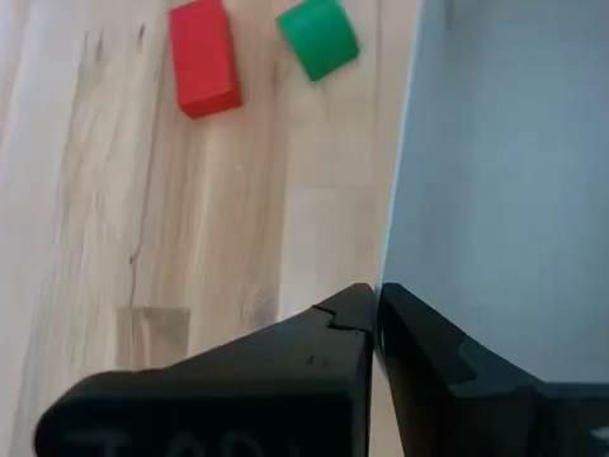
For this image, determine the depth of the point at (236,141). (in inches) Answer in a sentence. The point at (236,141) is at a depth of 9 inches.
Measure how far the point at (102,36) and the point at (400,149) are from each other. (in inches) Answer in a sentence. The point at (102,36) and the point at (400,149) are 8 inches apart.
Where along the depth axis is the point at (39,356), counting from the camera in inches? Answer in a sentence. Measured from the camera, the point at (39,356) is 9 inches away.
What distance is there between the point at (61,61) and the point at (599,152) in inches? Answer in a sentence. The vector from the point at (61,61) to the point at (599,152) has a length of 12 inches.
Distance of the point at (102,36) from the lens in inches? Answer in a sentence. From the viewpoint of this photo, the point at (102,36) is 10 inches away.
How much farther into the scene does the point at (61,61) lie than the point at (420,362) in inches? Answer in a sentence. In this image, the point at (61,61) is behind the point at (420,362) by roughly 8 inches.
What distance separates the point at (400,149) from the camera in inches? Answer in a sentence. The z-distance from the camera to the point at (400,149) is 8 inches.
Camera-to-point at (599,152) range in inches? Answer in a sentence. From the look of it, the point at (599,152) is 7 inches from the camera.
